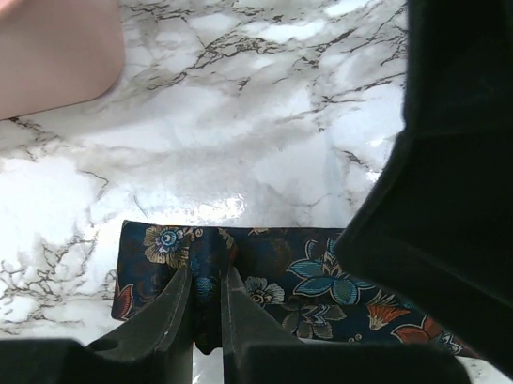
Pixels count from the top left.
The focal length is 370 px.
the pink tray at pixel column 2, row 58 left-right relation to gripper: Left
fingertip-to-fabric at pixel column 292, row 274 distance: 3.7 cm
